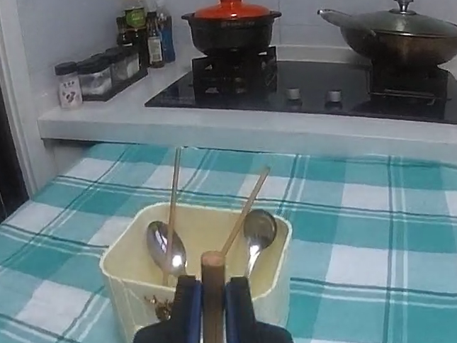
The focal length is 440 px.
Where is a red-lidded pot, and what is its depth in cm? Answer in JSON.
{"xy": [235, 26], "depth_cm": 97.6}
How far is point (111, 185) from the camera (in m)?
0.775
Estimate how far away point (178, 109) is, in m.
0.942
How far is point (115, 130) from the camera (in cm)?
91.4
